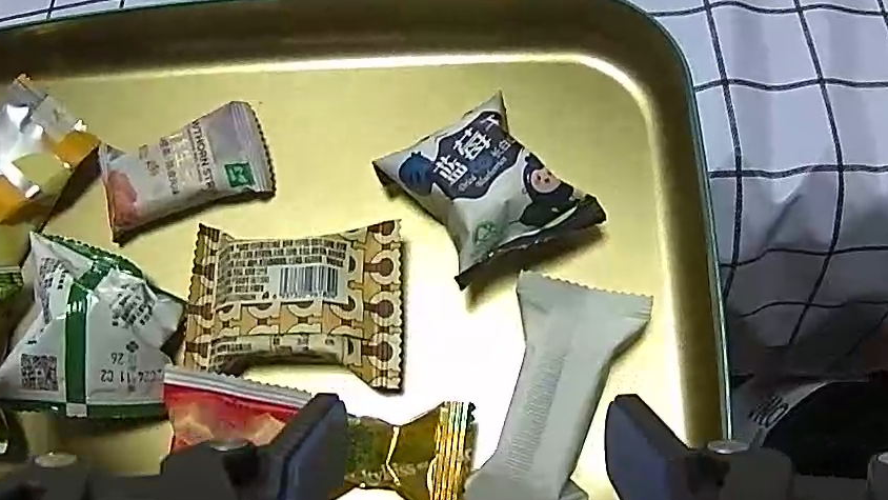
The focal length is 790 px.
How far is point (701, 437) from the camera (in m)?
0.220
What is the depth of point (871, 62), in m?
0.274
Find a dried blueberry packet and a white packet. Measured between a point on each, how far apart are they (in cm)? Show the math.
Dried blueberry packet: at (493, 196), depth ≈ 23.2 cm
White packet: at (523, 495), depth ≈ 20.9 cm
Offset across the image ≈ 8.4 cm
Depth offset = 23.2 - 20.9 = 2.3 cm
Total distance = √(offset across the image² + depth offset²) = √(8.4² + 2.3²) = 8.7 cm
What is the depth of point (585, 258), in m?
0.248
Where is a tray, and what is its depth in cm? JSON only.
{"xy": [347, 77], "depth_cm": 27.3}
